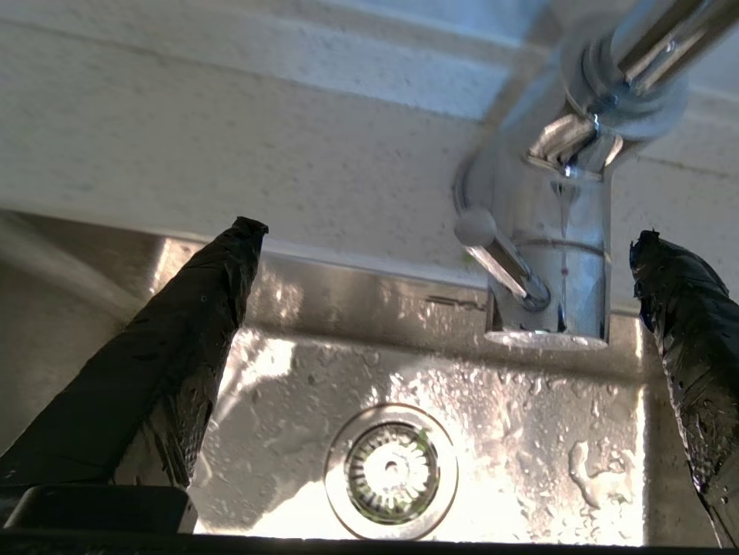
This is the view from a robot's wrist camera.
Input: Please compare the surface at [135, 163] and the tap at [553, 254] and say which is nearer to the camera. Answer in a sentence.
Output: In the comparison between the surface at [135, 163] and the tap at [553, 254], the closer to the camera is the tap at [553, 254].
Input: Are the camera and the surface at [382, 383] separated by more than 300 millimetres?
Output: yes
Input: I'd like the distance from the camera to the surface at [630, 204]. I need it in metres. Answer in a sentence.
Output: The camera sees the surface at [630, 204] at a depth of 0.278 metres.
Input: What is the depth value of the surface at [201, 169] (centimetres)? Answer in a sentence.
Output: In this image, the depth of the surface at [201, 169] is roughly 25.3 centimetres.
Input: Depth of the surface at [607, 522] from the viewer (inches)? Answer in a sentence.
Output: Relative to the camera, the surface at [607, 522] sits at a depth of 17.2 inches.
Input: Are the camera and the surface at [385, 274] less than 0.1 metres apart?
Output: no
